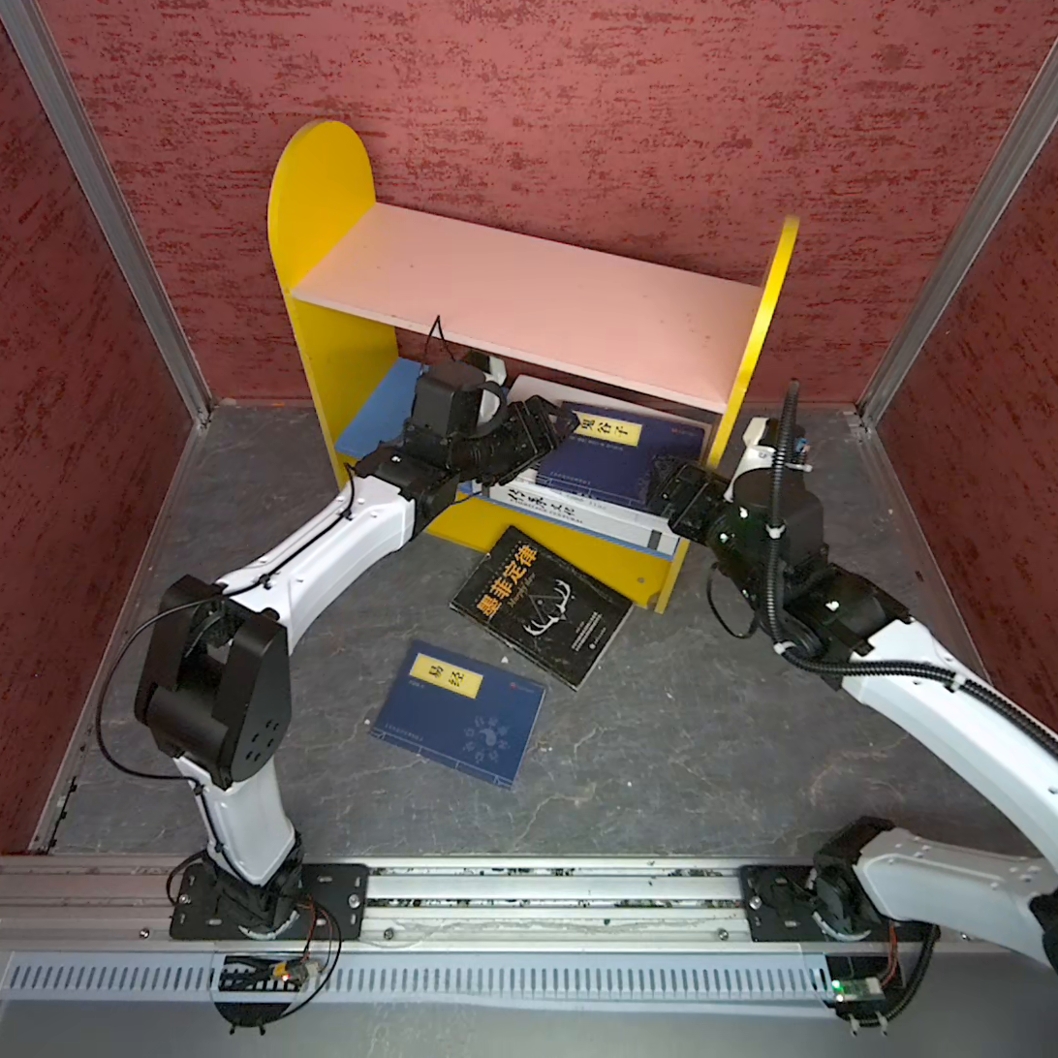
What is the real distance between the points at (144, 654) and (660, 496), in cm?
71.6
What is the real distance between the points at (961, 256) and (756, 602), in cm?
75.6
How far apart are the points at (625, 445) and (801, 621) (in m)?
0.370
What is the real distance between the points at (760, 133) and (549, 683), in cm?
76.7
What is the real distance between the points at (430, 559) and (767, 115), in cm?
75.0
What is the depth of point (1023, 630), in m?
0.919
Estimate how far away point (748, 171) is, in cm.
94.8
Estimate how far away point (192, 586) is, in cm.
49.3
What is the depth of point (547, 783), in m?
0.837
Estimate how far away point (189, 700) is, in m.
0.489
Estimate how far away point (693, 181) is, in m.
0.960
